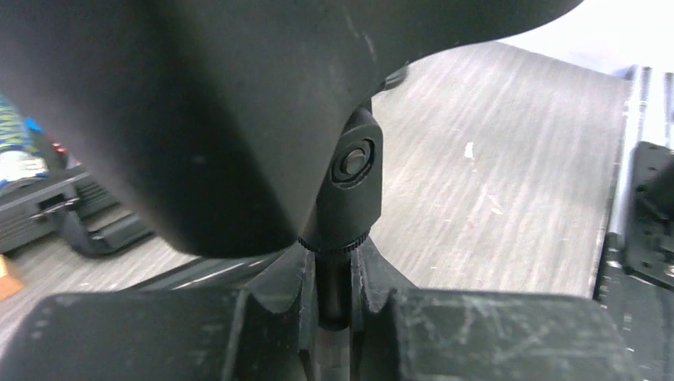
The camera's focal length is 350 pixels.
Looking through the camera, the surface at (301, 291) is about 8.1 centimeters away.
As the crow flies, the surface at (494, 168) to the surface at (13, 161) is 46.1 centimeters.
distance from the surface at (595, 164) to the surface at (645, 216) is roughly 8.0 centimeters
